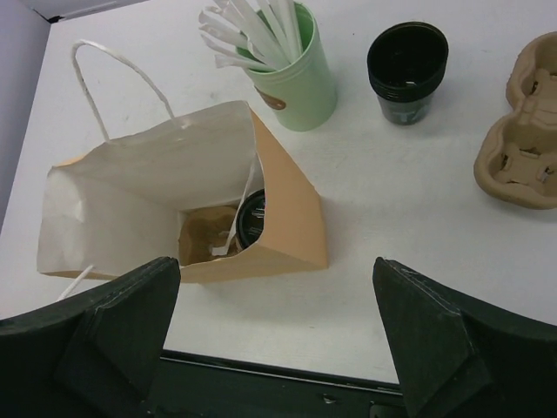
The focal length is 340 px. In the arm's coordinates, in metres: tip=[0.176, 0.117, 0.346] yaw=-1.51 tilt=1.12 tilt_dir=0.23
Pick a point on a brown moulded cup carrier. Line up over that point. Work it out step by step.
Brown moulded cup carrier: pixel (515, 169)
Going straight down, the gripper lands at: (354, 274)
Gap right in the image ≈ 0.201 m
Gap up in the image ≈ 0.124 m
Image right, in the arm's axes = (cos(yaw), sin(yaw)) = (cos(-1.51), sin(-1.51)) = (0.061, -0.998)
Image up, in the arm's axes = (-sin(yaw), cos(yaw)) = (0.998, 0.061)
Move = gap right × image right + gap up × image up = 0.201 × (0.061, -0.998) + 0.124 × (0.998, 0.061) = (0.136, -0.193) m
Goal = tip + move = (0.176, 0.117) + (0.136, -0.193) = (0.312, -0.076) m
Length of the move = √(0.136² + (-0.193)²) = 0.236 m
Already lined up (within 0.02 m)? 0.236 ≥ 0.02, so no
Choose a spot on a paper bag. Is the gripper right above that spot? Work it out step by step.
Paper bag: pixel (118, 202)
Going straight down, the gripper lands at: (354, 274)
Gap right in the image ≈ -0.248 m
Gap up in the image ≈ 0.078 m
Image right, in the arm's axes = (cos(yaw), sin(yaw)) = (cos(-1.51), sin(-1.51)) = (0.061, -0.998)
Image up, in the arm's axes = (-sin(yaw), cos(yaw)) = (0.998, 0.061)
Move = gap right × image right + gap up × image up = -0.248 × (0.061, -0.998) + 0.078 × (0.998, 0.061) = (0.063, 0.252) m
Goal = tip + move = (0.176, 0.117) + (0.063, 0.252) = (0.239, 0.369) m
Length of the move = √(0.063² + 0.252²) = 0.260 m
Lined up (within 0.02 m)? 0.260 ≥ 0.02, so no
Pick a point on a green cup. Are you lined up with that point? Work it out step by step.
Green cup: pixel (300, 91)
Going straight down, the gripper lands at: (354, 274)
Gap right in the image ≈ -0.051 m
Gap up in the image ≈ 0.234 m
Image right, in the arm's axes = (cos(yaw), sin(yaw)) = (cos(-1.51), sin(-1.51)) = (0.061, -0.998)
Image up, in the arm's axes = (-sin(yaw), cos(yaw)) = (0.998, 0.061)
Move = gap right × image right + gap up × image up = -0.051 × (0.061, -0.998) + 0.234 × (0.998, 0.061) = (0.230, 0.065) m
Goal = tip + move = (0.176, 0.117) + (0.230, 0.065) = (0.406, 0.182) m
Length of the move = √(0.230² + 0.065²) = 0.239 m
Lined up (within 0.02 m)? 0.239 ≥ 0.02, so no
